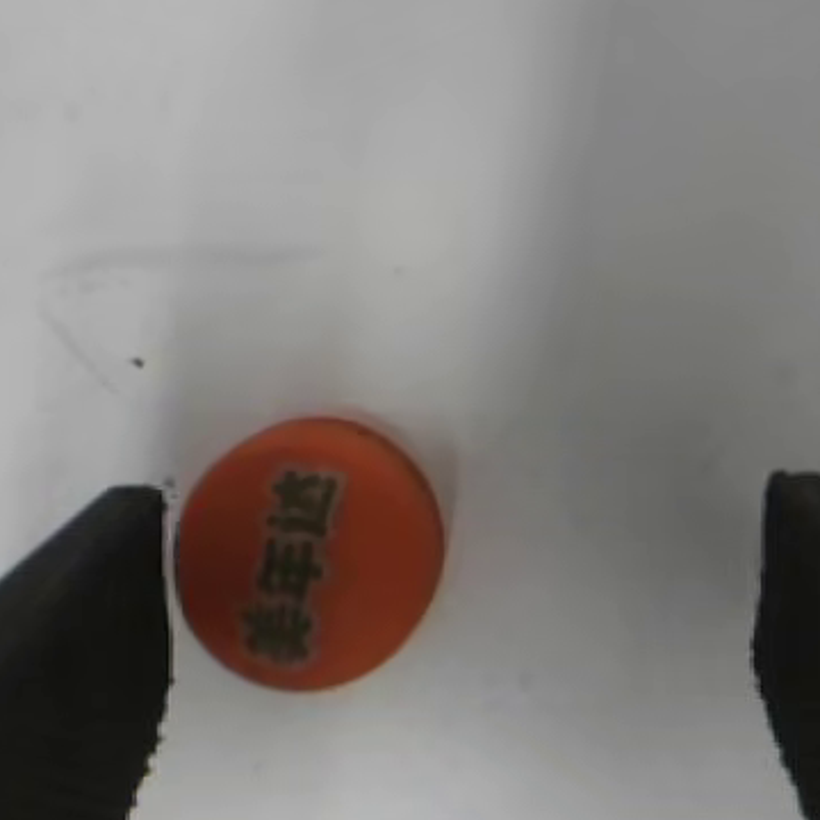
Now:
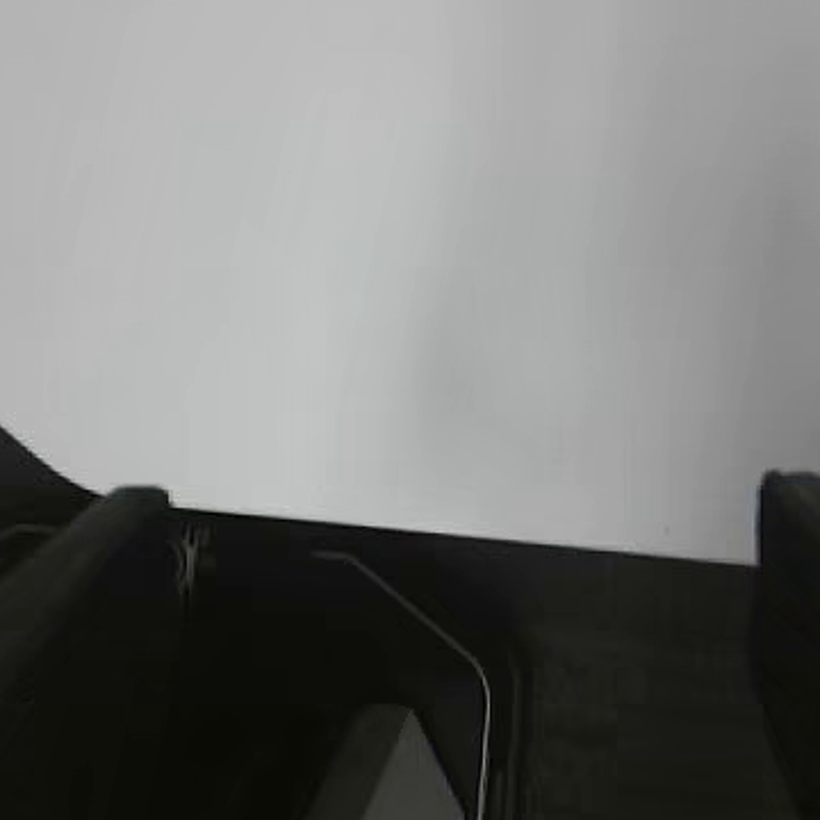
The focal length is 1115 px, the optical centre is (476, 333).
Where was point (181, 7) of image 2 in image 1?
out of view
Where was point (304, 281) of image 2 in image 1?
out of view
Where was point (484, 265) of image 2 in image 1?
out of view
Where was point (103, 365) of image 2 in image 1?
out of view
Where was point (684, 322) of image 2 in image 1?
out of view
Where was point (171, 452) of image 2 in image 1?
out of view
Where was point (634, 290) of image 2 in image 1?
out of view
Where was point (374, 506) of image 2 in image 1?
out of view
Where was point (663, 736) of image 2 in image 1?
out of view
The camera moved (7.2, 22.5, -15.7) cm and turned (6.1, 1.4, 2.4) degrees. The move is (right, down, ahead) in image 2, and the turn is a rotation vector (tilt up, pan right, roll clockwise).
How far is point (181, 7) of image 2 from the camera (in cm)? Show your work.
Same point in image 1: out of view, so can't triangulate
Depth by eye ~ 27.7 cm
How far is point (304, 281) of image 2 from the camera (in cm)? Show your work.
Same point in image 1: out of view, so can't triangulate
Depth by eye ~ 27.3 cm
